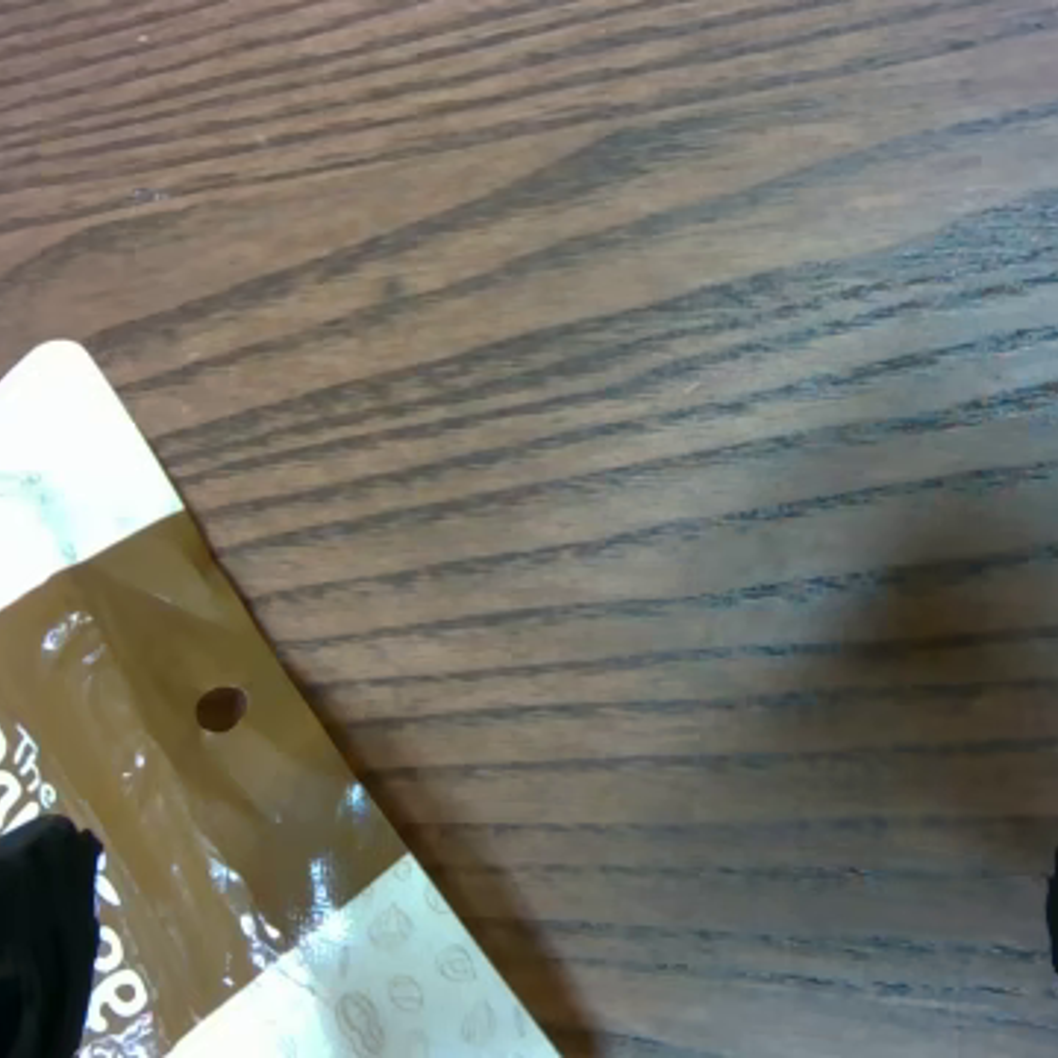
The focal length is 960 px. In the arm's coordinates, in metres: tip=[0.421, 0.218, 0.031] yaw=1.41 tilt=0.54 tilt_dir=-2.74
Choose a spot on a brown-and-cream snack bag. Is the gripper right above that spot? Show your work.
Brown-and-cream snack bag: pixel (22, 674)
Spot straight below the gripper: (680, 783)
Offset right in the image ≈ -0.103 m
Offset up in the image ≈ 0.012 m
Image right, in the arm's axes = (cos(yaw), sin(yaw)) = (cos(1.41), sin(1.41)) = (0.160, 0.987)
Image up, in the arm's axes = (-sin(yaw), cos(yaw)) = (-0.987, 0.160)
Move = offset right * image right + offset up * image up = -0.103 * (0.160, 0.987) + 0.012 * (-0.987, 0.160) = (-0.028, -0.100) m
Target = tip + move = (0.421, 0.218) + (-0.028, -0.100) = (0.393, 0.118) m
Distance to move = sqrt((-0.028)^2 + (-0.100)^2) = 0.104 m
Lined up (within 0.02 m)? 0.104 >= 0.02, so no
